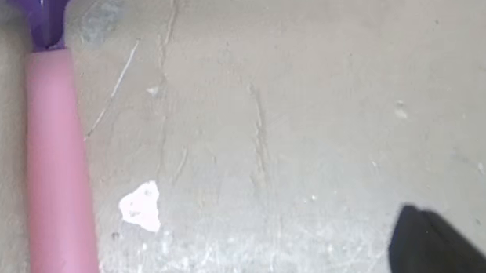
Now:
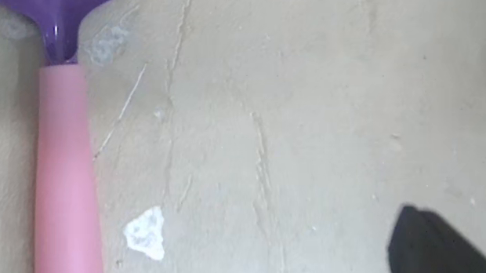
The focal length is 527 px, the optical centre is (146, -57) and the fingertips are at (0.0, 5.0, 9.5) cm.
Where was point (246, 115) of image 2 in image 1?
[243, 88]
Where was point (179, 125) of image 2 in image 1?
[174, 101]
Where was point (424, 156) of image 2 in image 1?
[431, 122]
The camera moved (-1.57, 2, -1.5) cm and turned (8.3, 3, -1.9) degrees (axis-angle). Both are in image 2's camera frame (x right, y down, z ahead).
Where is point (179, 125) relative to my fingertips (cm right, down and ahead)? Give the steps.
Match in image 1: (174, 101)
Lens distortion: small
Without the rotation = (174, 101) rotated by (-8.3, -3, 1.9) degrees = (140, 189)
Disparity in y = 189 − 125 = 64 px
Pixels from centre = 189 − (-57) = 246 px
Depth = (focal length × move down − pixels from centre × move ahead) ÷ disparity = (527 × 2 − 246 × (-1.5)) ÷ 64 = (1054 − (-369)) ÷ 64 = 1423 ÷ 64 = 22.2 cm
Right of the camera ≈ 1.4 cm
Down from the camera ≈ 7.2 cm
Offset = (right, down, depth) − fingertips = (1.4, 7.2, 22.2) − (0.0, 5.0, 9.5) = (1.4, 2.2, 12.7) cm
Between the fingers? no
